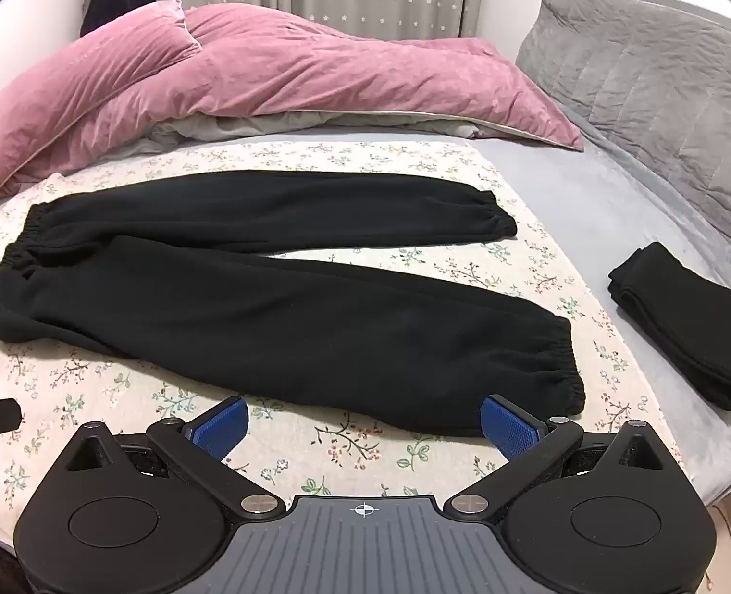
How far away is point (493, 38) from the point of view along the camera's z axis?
5.539ft

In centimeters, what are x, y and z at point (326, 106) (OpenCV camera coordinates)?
(-8.6, -42.0, 70.3)

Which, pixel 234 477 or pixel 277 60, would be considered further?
pixel 277 60

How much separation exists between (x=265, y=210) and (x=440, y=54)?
2.280ft

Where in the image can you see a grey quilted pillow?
(654, 77)

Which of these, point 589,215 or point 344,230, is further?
point 589,215

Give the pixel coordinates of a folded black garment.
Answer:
(682,316)

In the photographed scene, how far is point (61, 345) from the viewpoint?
0.968ft

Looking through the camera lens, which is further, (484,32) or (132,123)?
(484,32)

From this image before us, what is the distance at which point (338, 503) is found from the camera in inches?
2.21

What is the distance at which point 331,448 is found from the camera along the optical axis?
0.26 meters

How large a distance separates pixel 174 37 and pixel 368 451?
923 mm

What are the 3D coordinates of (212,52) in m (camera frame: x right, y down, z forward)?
(-0.347, -0.564, 0.619)

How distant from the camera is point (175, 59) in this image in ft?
1.95

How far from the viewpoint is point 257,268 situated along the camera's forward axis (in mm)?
380

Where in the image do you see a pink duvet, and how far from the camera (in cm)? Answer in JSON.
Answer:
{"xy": [268, 77], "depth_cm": 65.7}

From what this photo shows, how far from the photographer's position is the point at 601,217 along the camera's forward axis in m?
0.57

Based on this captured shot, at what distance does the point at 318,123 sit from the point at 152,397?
67.2cm

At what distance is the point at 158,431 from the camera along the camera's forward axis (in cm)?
7.7

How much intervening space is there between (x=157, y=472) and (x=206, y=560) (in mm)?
48
